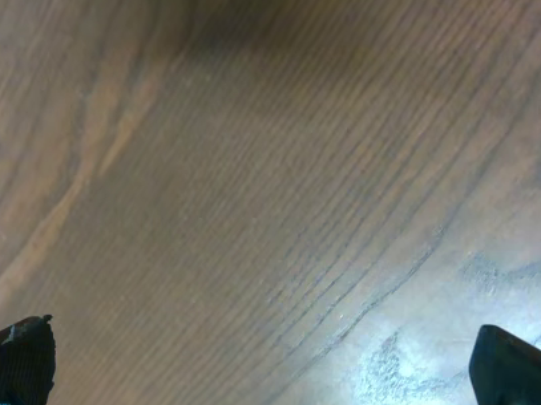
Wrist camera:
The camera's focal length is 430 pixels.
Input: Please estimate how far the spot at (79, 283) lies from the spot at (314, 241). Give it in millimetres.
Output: 152 millimetres
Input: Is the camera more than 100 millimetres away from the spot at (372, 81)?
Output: yep
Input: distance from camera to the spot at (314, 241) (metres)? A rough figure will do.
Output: 0.23 metres
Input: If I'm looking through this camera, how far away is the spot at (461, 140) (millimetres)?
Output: 205 millimetres
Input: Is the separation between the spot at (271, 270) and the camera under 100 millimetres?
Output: nope
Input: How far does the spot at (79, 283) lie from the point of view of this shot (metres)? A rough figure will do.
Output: 0.27 metres
